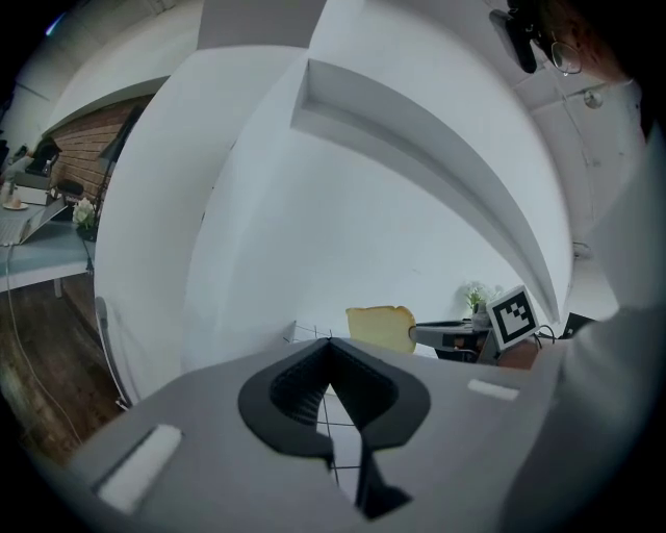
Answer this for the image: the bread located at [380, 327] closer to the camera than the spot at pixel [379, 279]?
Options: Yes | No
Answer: Yes
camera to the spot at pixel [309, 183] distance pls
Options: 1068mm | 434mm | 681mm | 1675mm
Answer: 434mm
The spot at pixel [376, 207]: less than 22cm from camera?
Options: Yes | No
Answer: No
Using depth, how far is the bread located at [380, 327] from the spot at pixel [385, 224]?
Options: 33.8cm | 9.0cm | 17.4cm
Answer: 33.8cm
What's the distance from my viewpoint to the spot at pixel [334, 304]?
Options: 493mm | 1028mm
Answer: 493mm
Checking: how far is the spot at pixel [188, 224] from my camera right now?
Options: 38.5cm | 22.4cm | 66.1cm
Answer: 22.4cm
